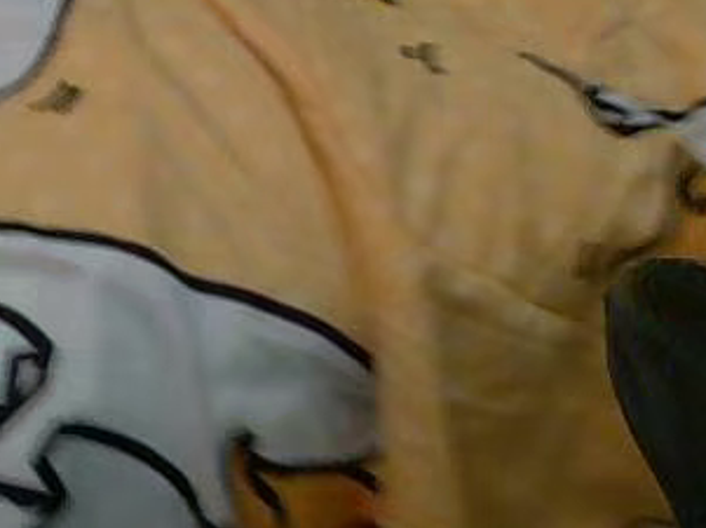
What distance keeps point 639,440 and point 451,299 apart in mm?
296

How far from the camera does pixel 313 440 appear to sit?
0.386 metres

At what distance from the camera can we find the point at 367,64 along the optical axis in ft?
1.475

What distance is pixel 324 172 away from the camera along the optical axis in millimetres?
404

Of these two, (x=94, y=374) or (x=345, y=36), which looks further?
(x=345, y=36)

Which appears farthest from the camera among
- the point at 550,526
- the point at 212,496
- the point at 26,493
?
the point at 550,526

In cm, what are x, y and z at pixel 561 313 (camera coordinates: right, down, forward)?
(9.0, 2.1, 43.5)

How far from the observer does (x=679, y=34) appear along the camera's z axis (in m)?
0.548

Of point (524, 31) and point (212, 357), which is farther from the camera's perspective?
point (524, 31)

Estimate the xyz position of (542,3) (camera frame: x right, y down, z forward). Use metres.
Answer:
(0.109, -0.151, 0.557)

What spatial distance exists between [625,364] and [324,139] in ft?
1.027

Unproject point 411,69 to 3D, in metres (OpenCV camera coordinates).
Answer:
(0.027, -0.093, 0.457)

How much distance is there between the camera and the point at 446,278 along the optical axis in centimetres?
40.1

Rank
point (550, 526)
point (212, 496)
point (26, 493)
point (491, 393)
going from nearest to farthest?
point (26, 493) → point (212, 496) → point (491, 393) → point (550, 526)

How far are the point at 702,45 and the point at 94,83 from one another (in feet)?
1.106

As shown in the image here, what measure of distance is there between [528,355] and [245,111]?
163mm

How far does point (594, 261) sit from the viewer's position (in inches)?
17.06

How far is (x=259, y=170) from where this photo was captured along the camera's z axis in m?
0.396

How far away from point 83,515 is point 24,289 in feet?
0.264

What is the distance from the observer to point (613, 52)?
0.521 meters

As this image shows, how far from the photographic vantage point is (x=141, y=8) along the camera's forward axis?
447 millimetres

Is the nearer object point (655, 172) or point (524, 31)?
point (655, 172)

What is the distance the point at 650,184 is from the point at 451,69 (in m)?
0.105
